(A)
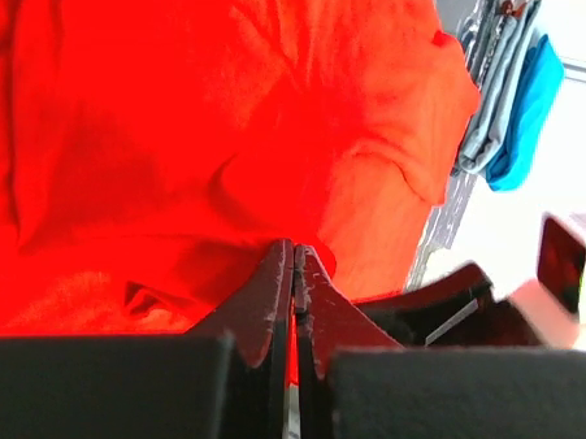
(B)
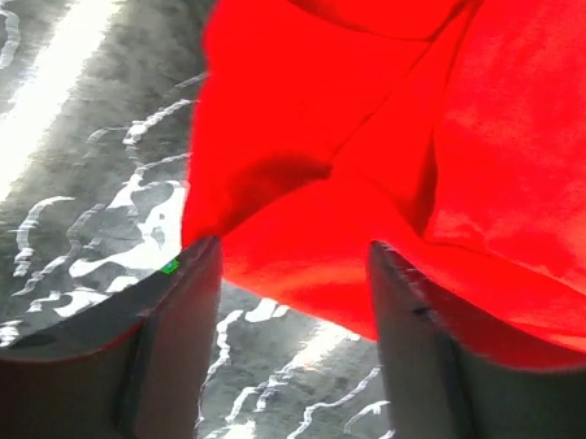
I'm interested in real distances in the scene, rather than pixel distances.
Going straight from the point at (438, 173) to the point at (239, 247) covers 7.3 centimeters.
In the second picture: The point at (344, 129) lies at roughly 17.3 centimeters from the camera.
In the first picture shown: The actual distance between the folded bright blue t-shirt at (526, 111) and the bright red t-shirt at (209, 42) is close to 56.1 centimeters.
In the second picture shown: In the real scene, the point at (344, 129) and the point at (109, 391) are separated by 12.6 centimeters, point to point.
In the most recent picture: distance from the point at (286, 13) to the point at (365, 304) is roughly 10.6 centimeters
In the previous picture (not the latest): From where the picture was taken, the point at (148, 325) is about 21.8 centimeters away.
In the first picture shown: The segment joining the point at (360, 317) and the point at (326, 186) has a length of 23.5 centimeters.
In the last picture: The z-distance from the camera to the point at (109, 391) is 6.6 centimeters.
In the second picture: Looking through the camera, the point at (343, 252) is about 17.7 centimeters away.
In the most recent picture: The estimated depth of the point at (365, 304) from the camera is 18.9 centimeters.
